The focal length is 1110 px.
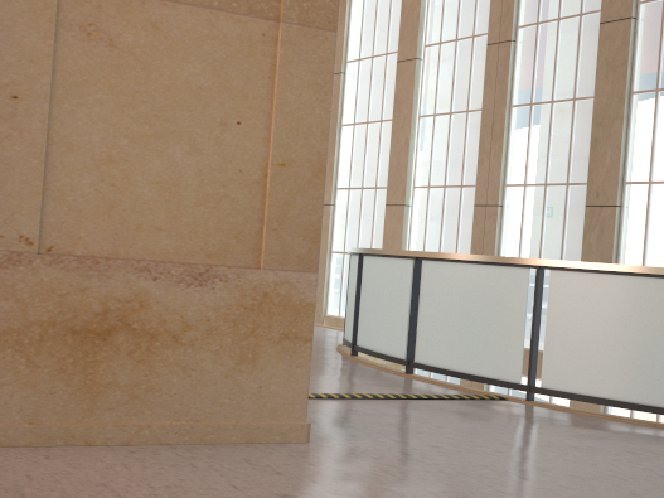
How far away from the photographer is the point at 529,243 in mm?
23181

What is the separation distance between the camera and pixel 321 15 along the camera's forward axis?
9490 millimetres

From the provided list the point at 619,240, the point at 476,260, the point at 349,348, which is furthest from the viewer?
the point at 619,240

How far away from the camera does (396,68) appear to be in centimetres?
2768

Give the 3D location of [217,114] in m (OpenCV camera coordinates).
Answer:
(-0.93, -1.10, 9.03)

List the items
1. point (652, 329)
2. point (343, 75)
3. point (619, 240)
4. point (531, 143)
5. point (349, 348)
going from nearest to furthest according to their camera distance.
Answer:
point (652, 329) → point (349, 348) → point (619, 240) → point (531, 143) → point (343, 75)

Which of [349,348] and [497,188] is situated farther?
[497,188]

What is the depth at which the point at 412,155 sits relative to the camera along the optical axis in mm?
26778

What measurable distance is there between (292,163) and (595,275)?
5300 millimetres

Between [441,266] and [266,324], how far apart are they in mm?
6389

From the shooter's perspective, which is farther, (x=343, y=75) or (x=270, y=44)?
(x=343, y=75)

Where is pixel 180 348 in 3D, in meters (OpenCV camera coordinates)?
(-1.22, 0.80, 8.90)

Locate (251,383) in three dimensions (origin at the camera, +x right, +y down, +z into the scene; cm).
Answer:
(-67, 112, 926)

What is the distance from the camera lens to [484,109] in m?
24.5

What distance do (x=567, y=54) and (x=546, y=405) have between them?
432 inches

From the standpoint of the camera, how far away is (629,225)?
68.8ft

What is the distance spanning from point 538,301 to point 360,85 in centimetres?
1598

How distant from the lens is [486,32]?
81.4ft

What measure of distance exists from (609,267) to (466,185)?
39.2ft

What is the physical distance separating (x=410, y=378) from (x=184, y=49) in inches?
306

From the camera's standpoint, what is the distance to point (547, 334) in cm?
1373

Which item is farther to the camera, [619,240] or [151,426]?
[619,240]

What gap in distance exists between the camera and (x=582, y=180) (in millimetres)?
22041
